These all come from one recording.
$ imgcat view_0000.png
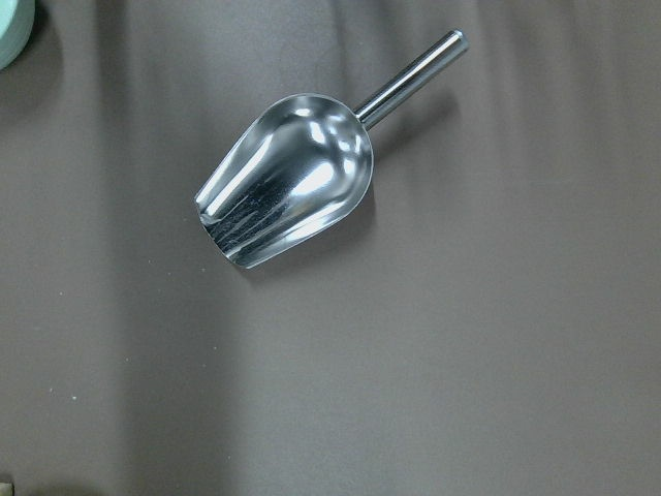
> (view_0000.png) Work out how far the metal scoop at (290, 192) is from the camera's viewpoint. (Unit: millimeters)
359
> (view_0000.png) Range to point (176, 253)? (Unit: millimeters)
379
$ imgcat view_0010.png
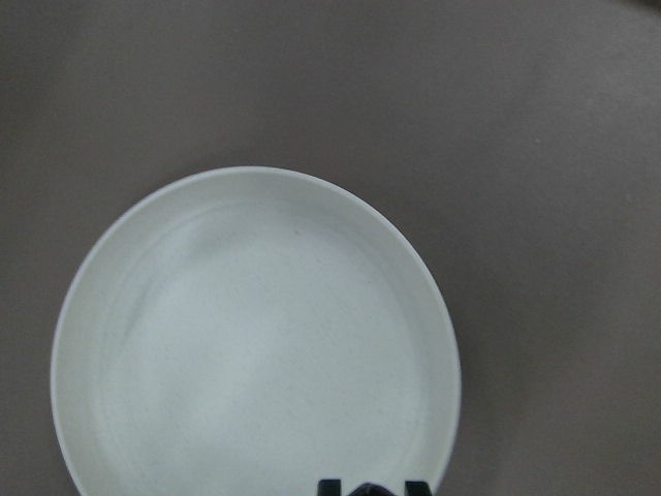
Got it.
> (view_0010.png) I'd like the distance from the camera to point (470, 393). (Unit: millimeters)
240
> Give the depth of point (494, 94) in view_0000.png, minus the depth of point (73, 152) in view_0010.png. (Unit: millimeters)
107
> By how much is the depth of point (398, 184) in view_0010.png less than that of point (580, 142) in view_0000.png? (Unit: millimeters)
129
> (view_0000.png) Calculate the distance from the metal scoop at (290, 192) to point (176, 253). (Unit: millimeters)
105
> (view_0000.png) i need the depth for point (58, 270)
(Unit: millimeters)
377
